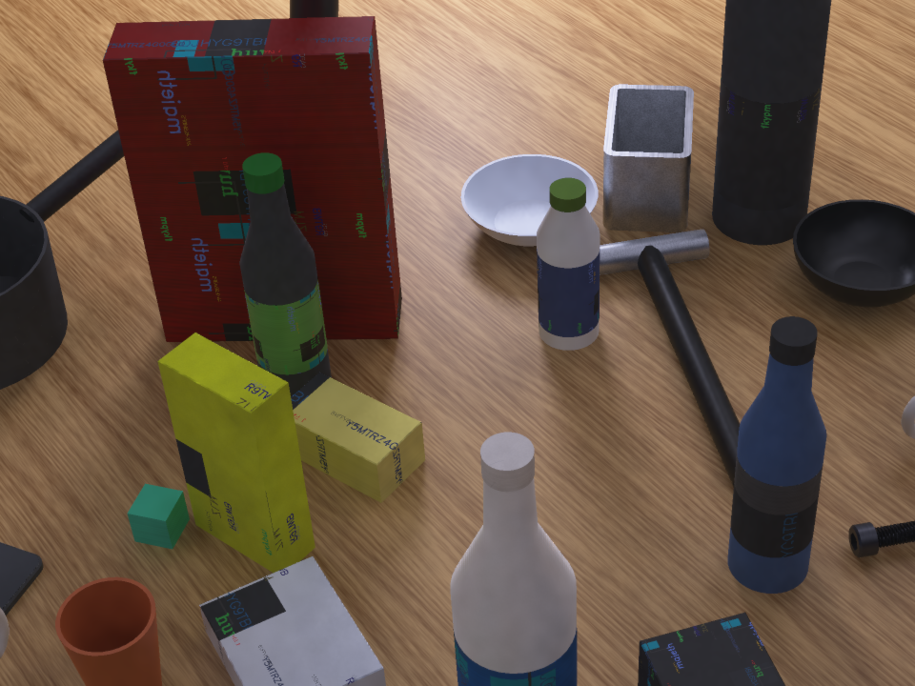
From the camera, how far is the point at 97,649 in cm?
116.2

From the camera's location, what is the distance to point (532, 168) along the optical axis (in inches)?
62.15

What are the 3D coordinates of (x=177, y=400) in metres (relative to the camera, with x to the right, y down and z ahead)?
(-0.202, 0.042, 1.186)

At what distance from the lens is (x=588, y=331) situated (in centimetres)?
141.1

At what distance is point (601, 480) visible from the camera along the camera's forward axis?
1.30 metres

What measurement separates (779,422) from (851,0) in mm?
874

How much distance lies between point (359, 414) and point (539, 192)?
14.63 inches

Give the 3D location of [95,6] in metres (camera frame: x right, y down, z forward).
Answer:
(-0.421, -0.392, 1.906)

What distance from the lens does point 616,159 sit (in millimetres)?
1487

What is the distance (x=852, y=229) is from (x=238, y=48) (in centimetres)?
58.9

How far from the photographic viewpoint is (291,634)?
3.812 feet

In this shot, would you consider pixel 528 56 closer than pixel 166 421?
No

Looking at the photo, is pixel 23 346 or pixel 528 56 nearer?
pixel 23 346

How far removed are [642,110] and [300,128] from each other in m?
0.42

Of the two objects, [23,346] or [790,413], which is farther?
[23,346]

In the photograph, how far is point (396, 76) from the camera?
176.0 cm

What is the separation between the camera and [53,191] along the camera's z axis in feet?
4.80
